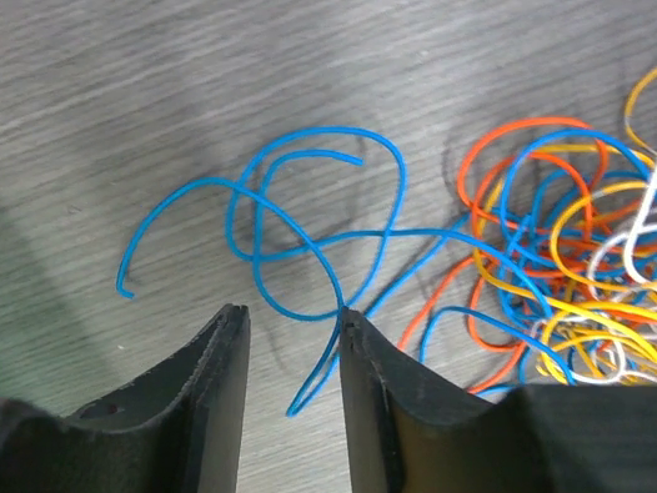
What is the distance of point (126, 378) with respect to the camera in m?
0.174

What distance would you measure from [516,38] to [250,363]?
0.463 feet

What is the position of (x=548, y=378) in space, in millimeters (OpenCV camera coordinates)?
(91, 55, 205)

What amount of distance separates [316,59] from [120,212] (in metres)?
0.077

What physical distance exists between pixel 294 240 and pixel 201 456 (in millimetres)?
97

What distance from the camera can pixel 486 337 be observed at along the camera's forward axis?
7.61 inches

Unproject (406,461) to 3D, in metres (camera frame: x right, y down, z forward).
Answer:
(0.010, 0.027, 0.060)

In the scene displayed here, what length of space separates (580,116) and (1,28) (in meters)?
0.179

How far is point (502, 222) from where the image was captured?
171mm

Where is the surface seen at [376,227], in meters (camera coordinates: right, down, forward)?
(0.016, -0.006, 0.170)

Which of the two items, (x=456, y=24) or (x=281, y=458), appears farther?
(x=281, y=458)

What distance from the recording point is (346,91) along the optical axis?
0.152 metres

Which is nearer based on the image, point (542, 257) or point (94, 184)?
point (94, 184)

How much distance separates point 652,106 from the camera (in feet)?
0.561

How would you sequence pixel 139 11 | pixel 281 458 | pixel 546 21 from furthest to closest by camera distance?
pixel 281 458
pixel 546 21
pixel 139 11

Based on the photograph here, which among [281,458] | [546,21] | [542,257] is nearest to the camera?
[546,21]

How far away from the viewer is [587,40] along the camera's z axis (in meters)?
0.160

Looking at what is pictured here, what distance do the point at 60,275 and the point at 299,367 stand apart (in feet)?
0.294

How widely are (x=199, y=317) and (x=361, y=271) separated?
0.060 m

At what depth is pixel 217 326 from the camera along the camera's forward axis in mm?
122

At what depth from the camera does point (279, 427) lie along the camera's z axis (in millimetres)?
192

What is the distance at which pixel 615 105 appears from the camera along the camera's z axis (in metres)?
0.169

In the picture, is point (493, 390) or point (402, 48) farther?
point (493, 390)
